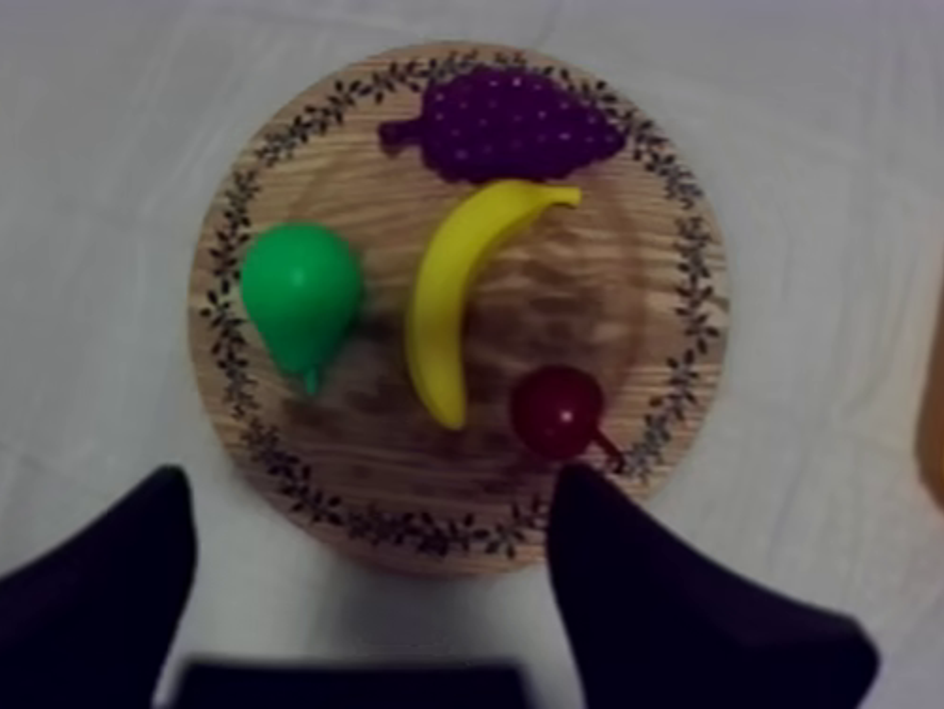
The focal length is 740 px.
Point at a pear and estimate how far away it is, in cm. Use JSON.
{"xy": [298, 293], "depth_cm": 36.2}
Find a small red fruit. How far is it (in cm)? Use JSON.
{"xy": [560, 406], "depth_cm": 34.9}
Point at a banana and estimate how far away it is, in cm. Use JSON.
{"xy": [458, 283], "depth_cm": 37.0}
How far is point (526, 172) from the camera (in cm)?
38.0
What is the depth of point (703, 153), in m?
0.398
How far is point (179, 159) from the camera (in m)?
0.441
